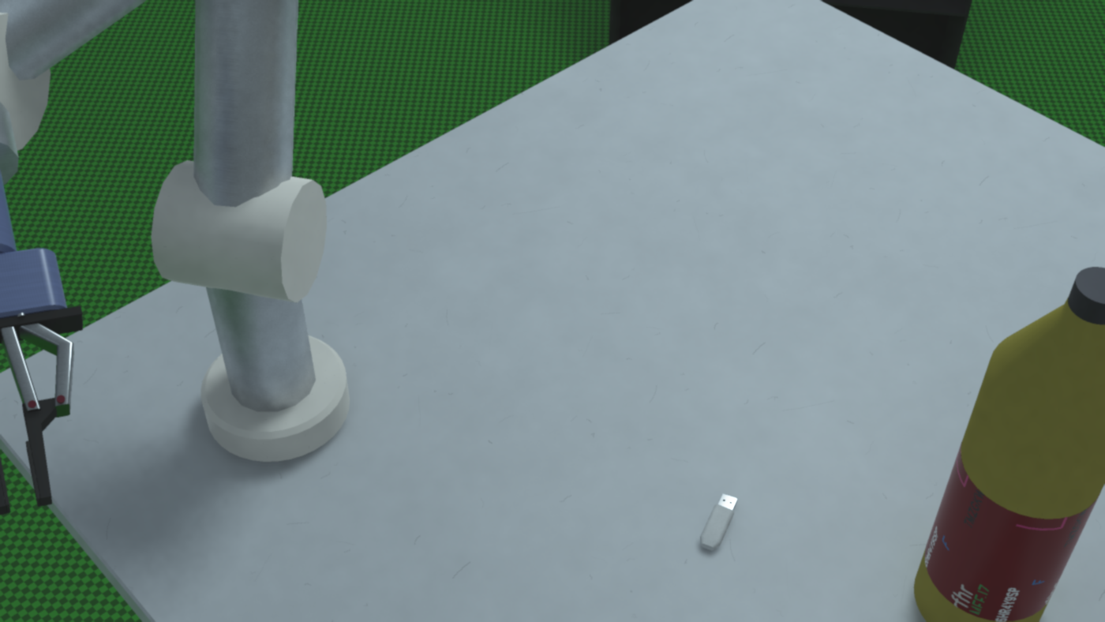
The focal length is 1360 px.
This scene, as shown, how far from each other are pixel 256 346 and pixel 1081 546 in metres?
0.63

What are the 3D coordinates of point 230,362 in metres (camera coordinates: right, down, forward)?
(-0.242, 0.039, 1.018)

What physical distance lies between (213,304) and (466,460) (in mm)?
228

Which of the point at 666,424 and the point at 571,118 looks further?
the point at 571,118

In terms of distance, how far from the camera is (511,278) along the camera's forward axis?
1.20m

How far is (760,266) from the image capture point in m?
1.22

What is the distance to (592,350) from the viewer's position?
1141 mm

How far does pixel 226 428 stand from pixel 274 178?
0.22m

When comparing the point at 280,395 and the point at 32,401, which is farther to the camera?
the point at 280,395

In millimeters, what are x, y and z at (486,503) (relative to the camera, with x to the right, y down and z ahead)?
(-50, 146, 1027)

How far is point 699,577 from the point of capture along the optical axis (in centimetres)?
98.1

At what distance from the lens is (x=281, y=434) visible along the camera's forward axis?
103.2 centimetres

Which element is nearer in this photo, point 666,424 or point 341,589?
point 341,589

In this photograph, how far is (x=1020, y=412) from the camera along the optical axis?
78.5 cm

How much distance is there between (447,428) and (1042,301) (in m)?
0.53

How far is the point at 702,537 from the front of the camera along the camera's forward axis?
99.8 centimetres

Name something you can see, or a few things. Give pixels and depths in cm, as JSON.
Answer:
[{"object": "bottle", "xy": [1023, 470], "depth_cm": 80.7}]

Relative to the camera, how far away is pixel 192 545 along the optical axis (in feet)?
3.28
